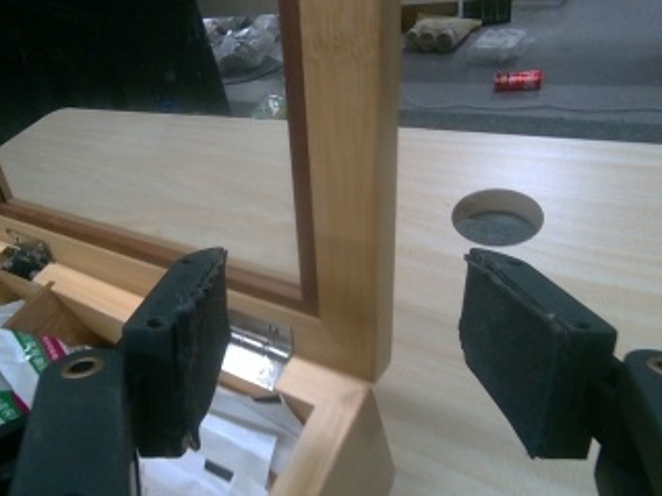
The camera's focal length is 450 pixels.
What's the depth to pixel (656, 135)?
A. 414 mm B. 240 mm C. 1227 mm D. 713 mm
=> C. 1227 mm
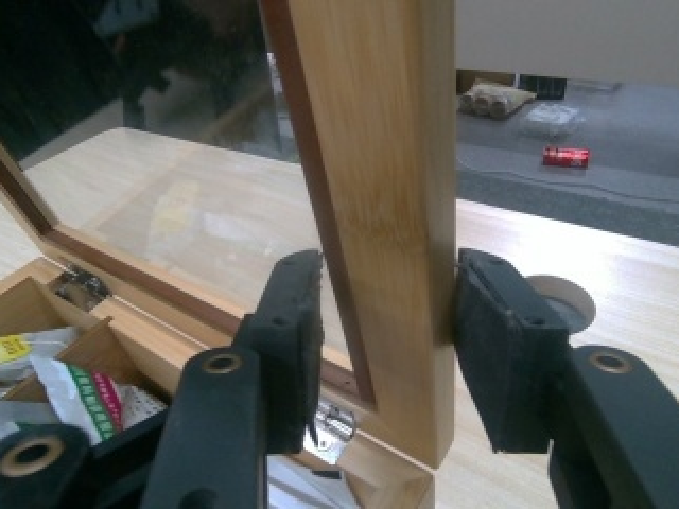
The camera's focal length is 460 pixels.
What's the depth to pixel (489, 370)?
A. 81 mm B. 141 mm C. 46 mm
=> A. 81 mm
